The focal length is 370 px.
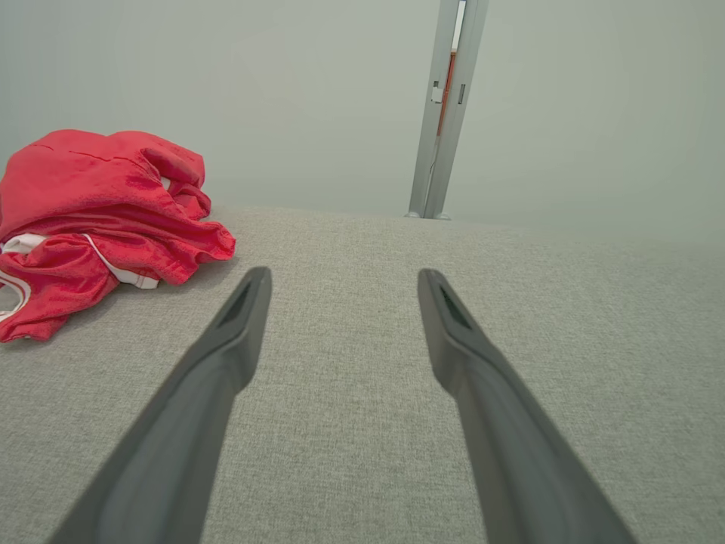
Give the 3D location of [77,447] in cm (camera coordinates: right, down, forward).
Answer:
(-15.5, 9.6, 18.8)

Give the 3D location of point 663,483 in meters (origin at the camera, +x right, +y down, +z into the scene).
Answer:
(0.161, 0.113, 0.205)

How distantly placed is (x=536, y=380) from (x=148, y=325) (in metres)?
0.276

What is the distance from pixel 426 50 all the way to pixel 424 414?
0.638 m

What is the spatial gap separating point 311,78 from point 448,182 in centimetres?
33.9

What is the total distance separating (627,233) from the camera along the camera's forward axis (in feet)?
2.763

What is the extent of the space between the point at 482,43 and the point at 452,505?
0.705 meters

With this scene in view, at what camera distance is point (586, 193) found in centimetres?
79.5

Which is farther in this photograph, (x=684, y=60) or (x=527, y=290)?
(x=684, y=60)

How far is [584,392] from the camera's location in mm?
248

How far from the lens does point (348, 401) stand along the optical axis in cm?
22.6

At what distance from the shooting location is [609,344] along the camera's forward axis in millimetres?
288

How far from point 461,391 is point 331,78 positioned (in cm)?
69.9

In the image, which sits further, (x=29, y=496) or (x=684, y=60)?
(x=684, y=60)

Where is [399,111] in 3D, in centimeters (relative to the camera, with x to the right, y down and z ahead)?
(7.1, -30.5, 69.6)

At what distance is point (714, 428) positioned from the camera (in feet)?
0.770

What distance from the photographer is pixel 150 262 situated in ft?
0.896

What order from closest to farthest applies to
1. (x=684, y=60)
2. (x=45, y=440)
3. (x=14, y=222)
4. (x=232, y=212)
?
(x=45, y=440) → (x=14, y=222) → (x=232, y=212) → (x=684, y=60)

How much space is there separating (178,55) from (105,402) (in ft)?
2.156

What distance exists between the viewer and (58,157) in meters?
0.269

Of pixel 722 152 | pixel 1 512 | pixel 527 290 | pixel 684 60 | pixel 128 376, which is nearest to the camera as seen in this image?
pixel 1 512

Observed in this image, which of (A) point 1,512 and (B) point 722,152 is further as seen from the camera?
(B) point 722,152

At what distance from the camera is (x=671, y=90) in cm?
68.9
